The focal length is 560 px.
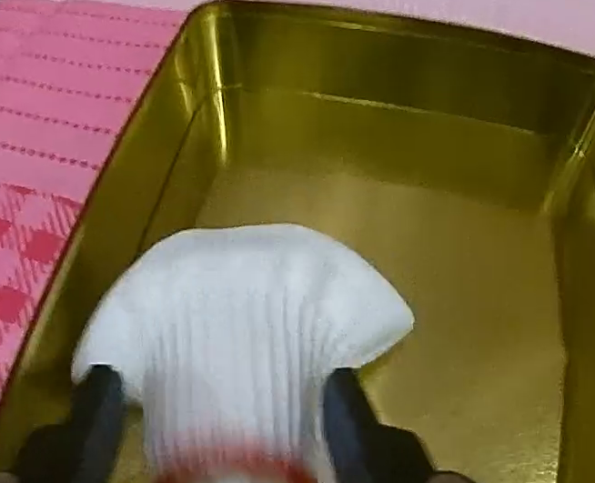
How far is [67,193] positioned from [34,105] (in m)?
0.063

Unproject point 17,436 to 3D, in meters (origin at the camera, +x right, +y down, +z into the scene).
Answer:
(-0.066, 0.048, 0.116)

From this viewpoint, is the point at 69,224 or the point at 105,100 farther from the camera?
the point at 105,100

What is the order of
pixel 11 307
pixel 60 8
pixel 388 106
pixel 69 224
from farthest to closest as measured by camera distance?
pixel 60 8, pixel 388 106, pixel 69 224, pixel 11 307

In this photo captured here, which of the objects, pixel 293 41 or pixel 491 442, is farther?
pixel 293 41

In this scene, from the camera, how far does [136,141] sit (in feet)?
0.536

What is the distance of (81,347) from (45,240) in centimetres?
7.5

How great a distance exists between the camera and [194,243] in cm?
15.3

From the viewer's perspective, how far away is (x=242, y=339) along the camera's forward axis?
5.15 inches

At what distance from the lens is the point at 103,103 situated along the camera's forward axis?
0.781 feet

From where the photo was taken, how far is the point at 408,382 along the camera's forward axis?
0.172 metres

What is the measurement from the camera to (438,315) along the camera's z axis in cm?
18.5

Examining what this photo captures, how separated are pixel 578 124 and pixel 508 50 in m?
0.047

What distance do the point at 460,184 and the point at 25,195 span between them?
175 millimetres

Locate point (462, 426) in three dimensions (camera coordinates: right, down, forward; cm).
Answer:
(5.3, 5.7, 16.3)

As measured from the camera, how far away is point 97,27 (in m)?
0.271

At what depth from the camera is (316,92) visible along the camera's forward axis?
0.751ft

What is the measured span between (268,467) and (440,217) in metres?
0.125

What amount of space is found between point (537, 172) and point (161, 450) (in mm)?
183

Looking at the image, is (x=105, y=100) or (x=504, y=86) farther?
(x=105, y=100)

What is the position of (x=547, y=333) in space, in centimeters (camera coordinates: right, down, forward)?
(8.8, 3.2, 18.1)

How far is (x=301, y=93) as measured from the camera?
0.230 m

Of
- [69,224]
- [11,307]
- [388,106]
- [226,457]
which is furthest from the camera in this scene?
[388,106]
